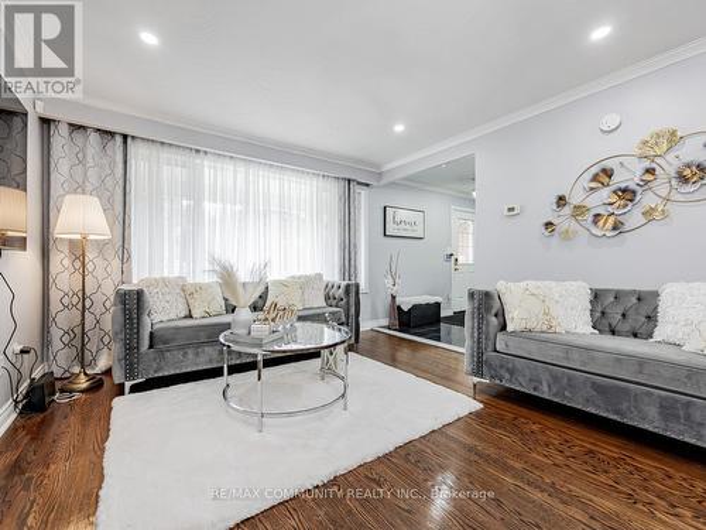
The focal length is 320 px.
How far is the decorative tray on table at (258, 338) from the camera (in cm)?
205.3
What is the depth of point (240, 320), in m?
2.281
